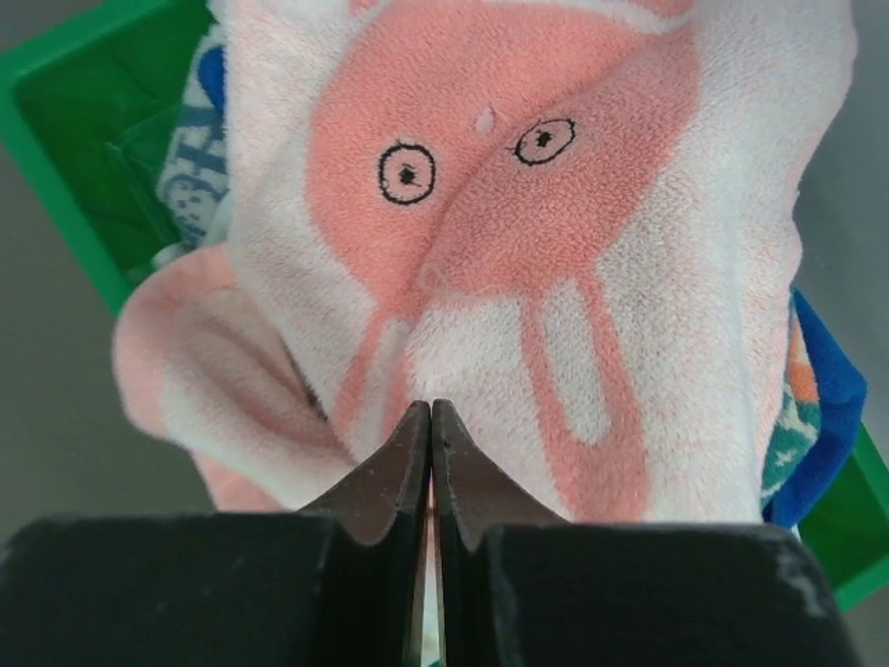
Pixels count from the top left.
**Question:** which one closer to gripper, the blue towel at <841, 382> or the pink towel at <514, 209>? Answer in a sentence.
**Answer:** The pink towel, it's closer.

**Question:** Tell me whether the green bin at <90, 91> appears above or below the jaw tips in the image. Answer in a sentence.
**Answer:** The green bin at <90, 91> appears above the jaw tips in the image.

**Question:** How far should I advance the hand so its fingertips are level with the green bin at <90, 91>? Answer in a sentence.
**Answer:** That'd be 14.0 centimetres.

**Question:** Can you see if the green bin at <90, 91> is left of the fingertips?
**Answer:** yep

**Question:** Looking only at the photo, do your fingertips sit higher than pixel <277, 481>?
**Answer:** Yep.

